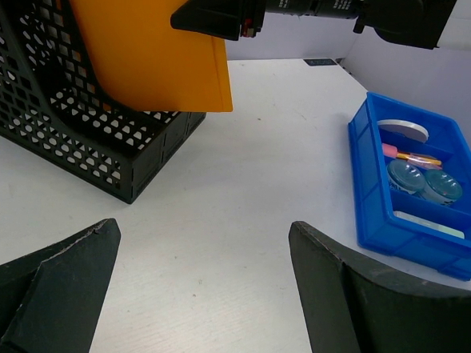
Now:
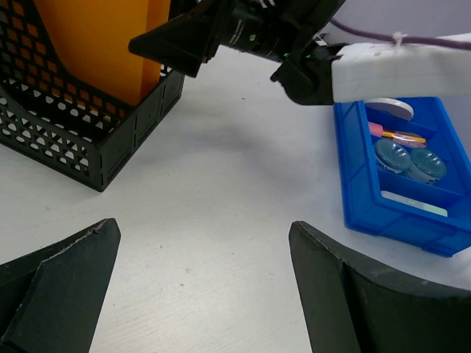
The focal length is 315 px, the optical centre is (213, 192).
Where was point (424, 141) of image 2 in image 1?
[440, 163]
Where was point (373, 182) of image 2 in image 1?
[386, 201]
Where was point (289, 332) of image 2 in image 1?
[298, 347]
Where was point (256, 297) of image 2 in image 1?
[266, 310]
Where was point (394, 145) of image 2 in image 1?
[408, 166]
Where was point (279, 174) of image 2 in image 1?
[293, 193]
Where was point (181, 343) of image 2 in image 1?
[191, 352]
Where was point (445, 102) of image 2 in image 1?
[461, 126]
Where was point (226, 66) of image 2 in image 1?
[244, 89]
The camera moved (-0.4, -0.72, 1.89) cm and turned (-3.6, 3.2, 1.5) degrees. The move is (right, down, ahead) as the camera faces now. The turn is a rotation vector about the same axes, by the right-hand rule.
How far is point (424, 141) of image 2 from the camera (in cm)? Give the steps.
Match in image 1: (440, 163)
Lens distortion: small
With the camera's turn undone = (440, 163) rotated by (3.6, -3.2, -1.5) degrees = (415, 139)
Disparity in x = 415 − 424 = -9 px, too small to triangulate
Depth by eye ≈ 59.8 cm
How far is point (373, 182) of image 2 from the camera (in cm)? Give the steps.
Match in image 1: (386, 201)
Lens distortion: small
With the camera's turn undone = (386, 201) rotated by (3.6, -3.2, -1.5) degrees = (364, 177)
Disparity in x = 364 − 373 = -9 px, too small to triangulate
Depth by eye ≈ 44.3 cm
